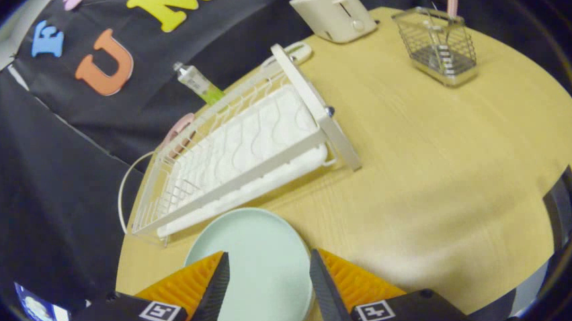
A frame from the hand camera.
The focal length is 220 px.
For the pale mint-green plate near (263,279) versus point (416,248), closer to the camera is point (416,248).
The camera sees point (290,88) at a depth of 39.7 cm.
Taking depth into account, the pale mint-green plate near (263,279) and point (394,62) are 40.3 cm apart.
